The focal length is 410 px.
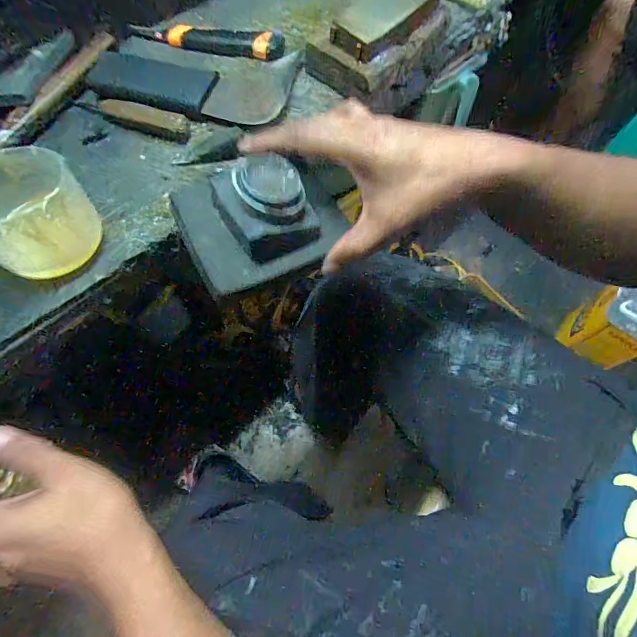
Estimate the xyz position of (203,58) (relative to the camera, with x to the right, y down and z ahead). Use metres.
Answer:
(-0.136, -0.307, 0.486)

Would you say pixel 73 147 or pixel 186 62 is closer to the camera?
pixel 73 147

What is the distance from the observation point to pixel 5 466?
0.867 ft

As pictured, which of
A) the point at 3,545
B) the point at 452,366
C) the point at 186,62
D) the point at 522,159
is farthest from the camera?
the point at 186,62

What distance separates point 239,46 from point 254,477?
477mm

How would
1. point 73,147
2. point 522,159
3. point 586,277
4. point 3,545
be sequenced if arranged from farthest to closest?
point 73,147
point 586,277
point 522,159
point 3,545

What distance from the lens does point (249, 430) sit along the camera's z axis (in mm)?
373

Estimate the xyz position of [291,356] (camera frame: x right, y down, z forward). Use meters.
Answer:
(-0.026, 0.036, 0.392)

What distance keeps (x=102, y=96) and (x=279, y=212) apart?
1.057 feet

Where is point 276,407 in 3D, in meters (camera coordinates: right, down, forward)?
(-0.039, 0.082, 0.381)

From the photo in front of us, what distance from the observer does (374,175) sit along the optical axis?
280 millimetres

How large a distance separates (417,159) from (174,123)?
28.9 cm

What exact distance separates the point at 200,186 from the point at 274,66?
0.592 ft

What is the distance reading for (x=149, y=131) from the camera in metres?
0.444

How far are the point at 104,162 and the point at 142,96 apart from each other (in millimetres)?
87

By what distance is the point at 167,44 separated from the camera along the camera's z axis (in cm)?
49.4

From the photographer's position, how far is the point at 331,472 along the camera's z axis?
0.361m

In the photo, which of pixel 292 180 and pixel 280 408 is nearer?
pixel 292 180

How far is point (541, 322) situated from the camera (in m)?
0.353

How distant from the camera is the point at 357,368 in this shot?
1.282 ft

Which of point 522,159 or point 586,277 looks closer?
point 522,159

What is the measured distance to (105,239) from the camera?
39.7 centimetres

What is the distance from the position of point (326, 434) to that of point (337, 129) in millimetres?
253
